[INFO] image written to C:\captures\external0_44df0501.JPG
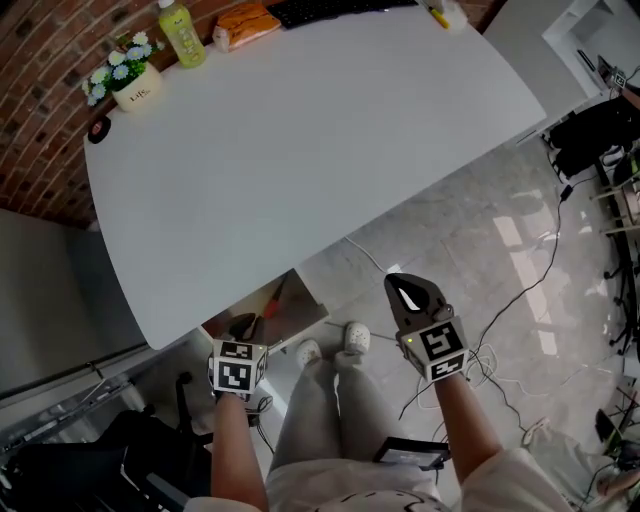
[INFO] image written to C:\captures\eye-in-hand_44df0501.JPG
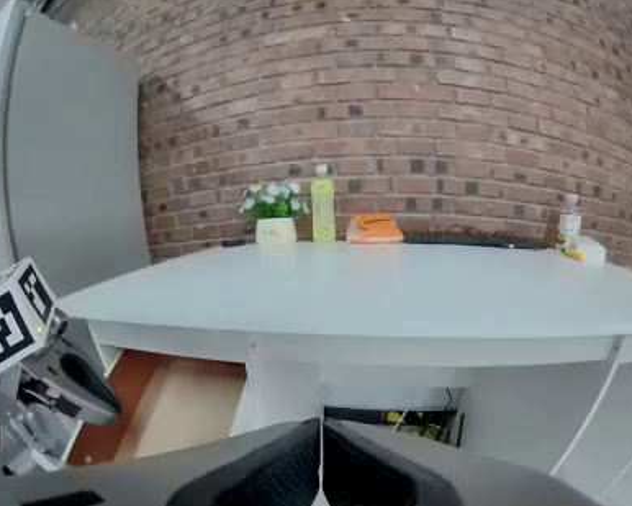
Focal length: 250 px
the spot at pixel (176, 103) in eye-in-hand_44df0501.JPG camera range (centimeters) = 82
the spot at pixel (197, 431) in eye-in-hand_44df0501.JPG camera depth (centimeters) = 32
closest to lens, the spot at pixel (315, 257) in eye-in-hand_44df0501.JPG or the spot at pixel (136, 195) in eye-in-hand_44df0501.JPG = spot at pixel (315, 257) in eye-in-hand_44df0501.JPG
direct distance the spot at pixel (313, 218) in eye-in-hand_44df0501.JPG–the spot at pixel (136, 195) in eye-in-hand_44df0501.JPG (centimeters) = 66
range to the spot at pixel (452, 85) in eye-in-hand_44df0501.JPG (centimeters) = 66
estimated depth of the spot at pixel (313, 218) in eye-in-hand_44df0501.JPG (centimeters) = 73
